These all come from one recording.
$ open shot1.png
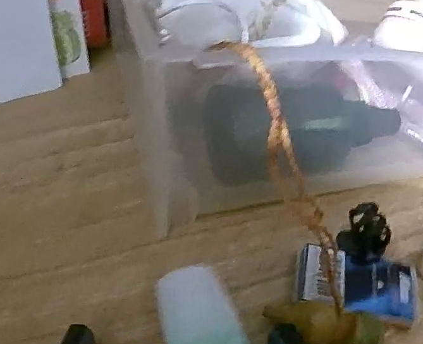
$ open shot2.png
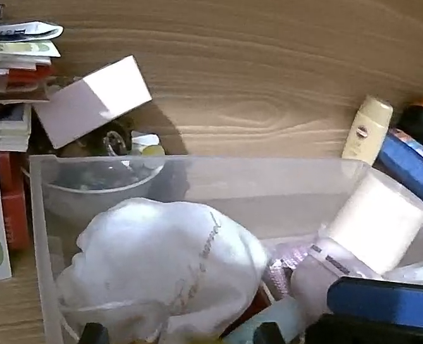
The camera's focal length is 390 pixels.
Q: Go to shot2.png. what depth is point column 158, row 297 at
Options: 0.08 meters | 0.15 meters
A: 0.15 meters
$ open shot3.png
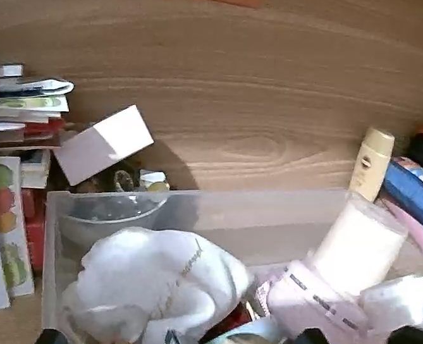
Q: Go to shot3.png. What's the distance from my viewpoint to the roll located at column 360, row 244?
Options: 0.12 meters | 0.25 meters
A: 0.25 meters
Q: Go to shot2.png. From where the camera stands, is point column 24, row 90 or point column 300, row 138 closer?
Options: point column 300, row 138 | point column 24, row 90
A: point column 24, row 90
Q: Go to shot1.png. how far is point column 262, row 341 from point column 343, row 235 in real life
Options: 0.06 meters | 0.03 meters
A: 0.06 meters
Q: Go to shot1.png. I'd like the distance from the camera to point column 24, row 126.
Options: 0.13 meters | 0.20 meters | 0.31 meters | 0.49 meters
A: 0.20 meters
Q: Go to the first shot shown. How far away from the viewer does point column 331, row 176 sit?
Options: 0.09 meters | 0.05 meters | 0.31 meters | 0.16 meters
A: 0.16 meters
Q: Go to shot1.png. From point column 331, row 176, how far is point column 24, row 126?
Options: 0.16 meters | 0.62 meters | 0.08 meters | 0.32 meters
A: 0.16 meters
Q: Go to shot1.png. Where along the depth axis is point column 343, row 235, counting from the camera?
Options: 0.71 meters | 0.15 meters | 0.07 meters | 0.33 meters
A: 0.15 meters
